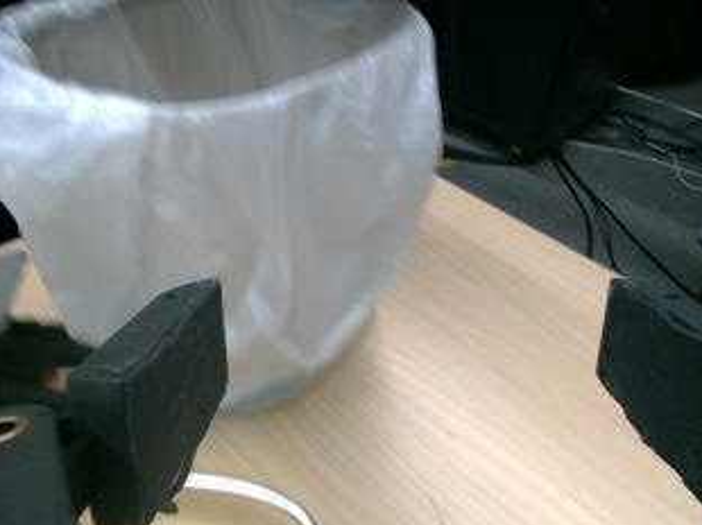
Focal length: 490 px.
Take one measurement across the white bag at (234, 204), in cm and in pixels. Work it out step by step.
Actual size ≈ 20.5 cm
Endpoints: (3, 204), (424, 204)
Size in pixels = 424 − 3 = 421 px
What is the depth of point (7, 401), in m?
0.267
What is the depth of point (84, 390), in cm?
6.2
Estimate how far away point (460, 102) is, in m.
1.805
